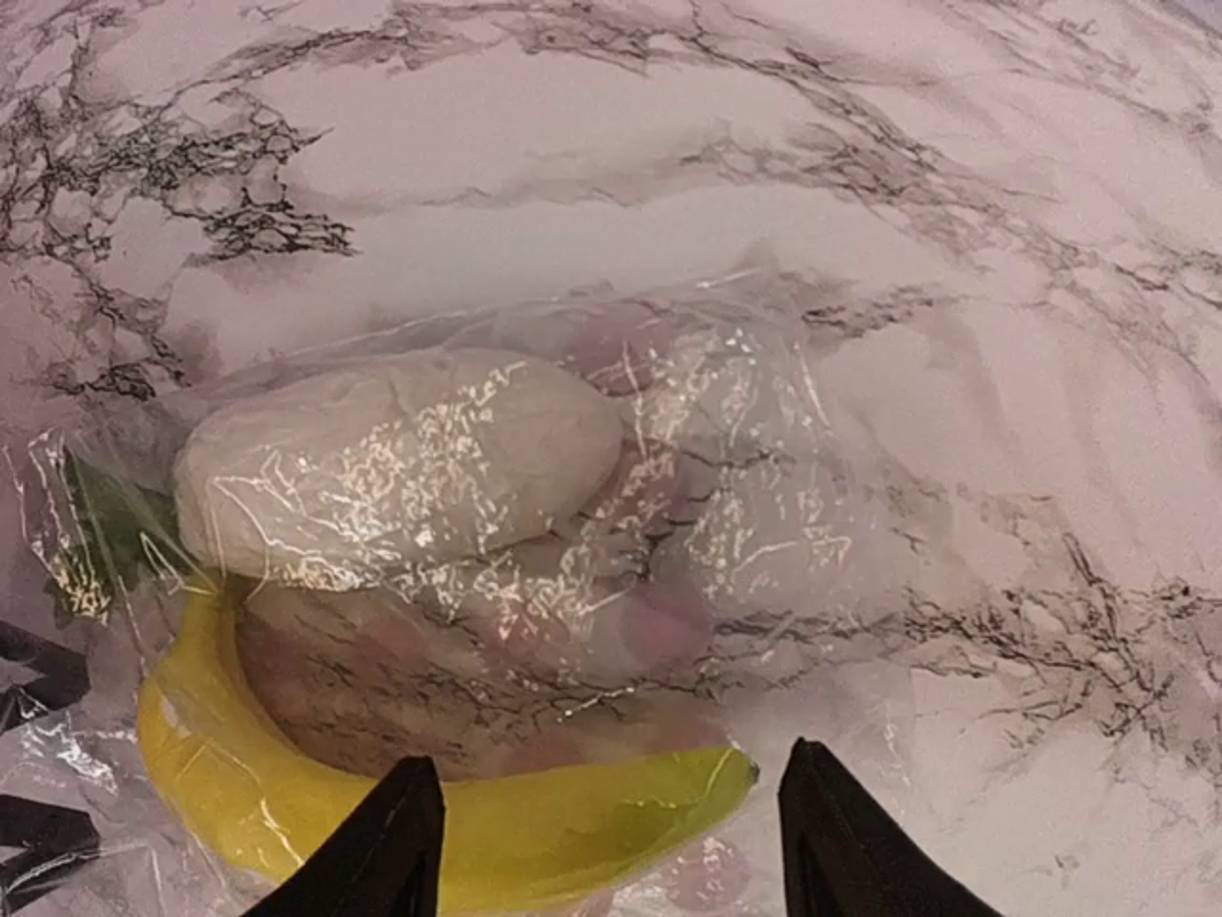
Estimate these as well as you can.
Would the pale vegetable at column 337, row 478 go between two walls 2.3cm apart? Return a boolean. false
In terms of depth, which comes first from the camera: the pale vegetable at column 337, row 478 or the banana? the banana
